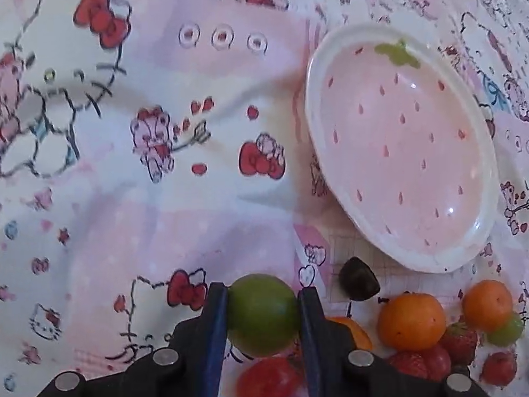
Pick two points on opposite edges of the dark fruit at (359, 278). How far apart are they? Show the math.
Actual size ≈ 2.1 cm
Opposite edges: (345, 293), (370, 268)
Size in the image = sqrt((370 - 345)^2 + (293 - 268)^2) = 35 px
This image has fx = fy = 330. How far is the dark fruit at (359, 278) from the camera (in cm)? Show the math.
Distance = focal length * actual size / size in the image = 330 * 2.1 / 35 = 19.8 cm
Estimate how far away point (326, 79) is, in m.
0.208
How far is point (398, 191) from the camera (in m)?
0.227
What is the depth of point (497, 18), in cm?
31.9
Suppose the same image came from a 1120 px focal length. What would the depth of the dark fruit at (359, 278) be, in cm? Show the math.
Distance = focal length * actual size / size in the image = 1120 * 2.1 / 35 = 67.2 cm
